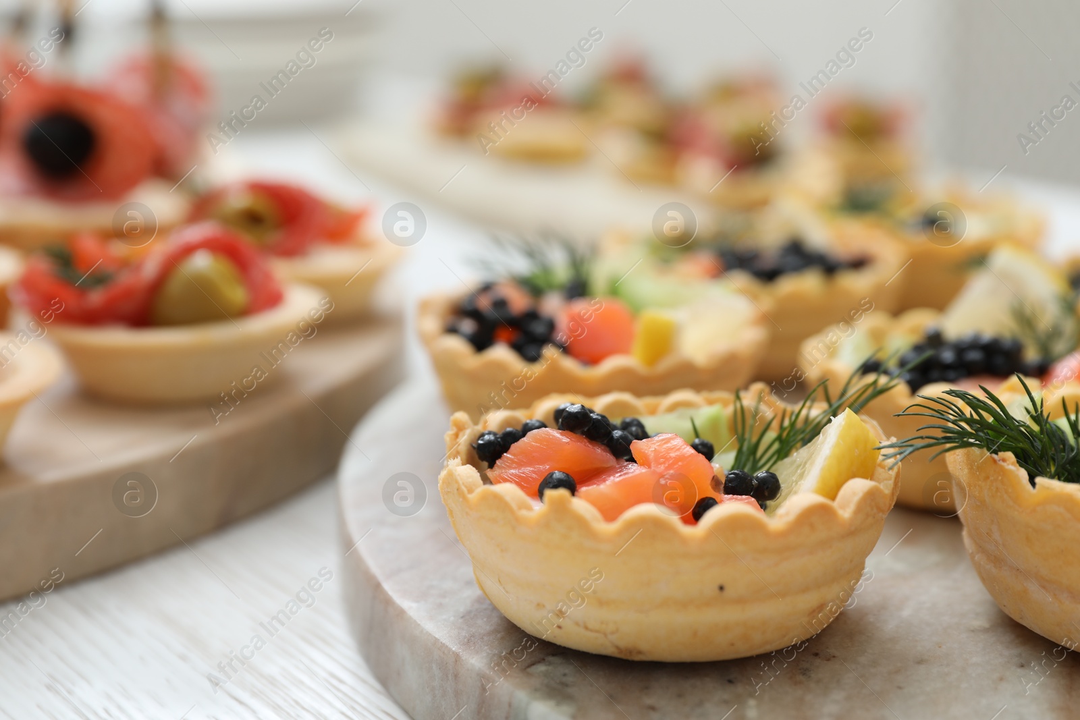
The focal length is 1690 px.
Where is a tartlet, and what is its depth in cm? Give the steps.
Pixel: (662, 563)
Opposite edges: (458, 534), (860, 573)
Apparent size = √((860 − 458)² + (573 − 534)²) = 404 px
Real size ≈ 5.7 cm
Depth = focal length × real size / apparent size = 1690 × 5.7 / 404 = 23.8 cm
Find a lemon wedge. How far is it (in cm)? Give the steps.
Pixel: (1007, 295)
Opposite edges: (941, 320), (1063, 274)
Apparent size = √((1063 − 941)² + (320 − 274)²) = 130 px
Real size ≈ 2.5 cm
Depth = focal length × real size / apparent size = 1690 × 2.5 / 130 = 32.5 cm
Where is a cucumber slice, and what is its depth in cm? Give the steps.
Pixel: (685, 428)
Opposite edges: (640, 419), (727, 426)
Apparent size = √((727 − 640)² + (426 − 419)²) = 87 px
Real size ≈ 1.4 cm
Depth = focal length × real size / apparent size = 1690 × 1.4 / 87 = 27.2 cm
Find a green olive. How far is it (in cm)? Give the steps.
Pixel: (200, 291)
Opposite edges: (150, 309), (242, 277)
Apparent size = √((242 − 150)² + (309 − 277)²) = 97 px
Real size ≈ 1.9 cm
Depth = focal length × real size / apparent size = 1690 × 1.9 / 97 = 33.1 cm
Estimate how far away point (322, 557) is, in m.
0.304
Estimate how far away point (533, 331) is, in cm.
31.4
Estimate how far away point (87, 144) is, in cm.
41.0
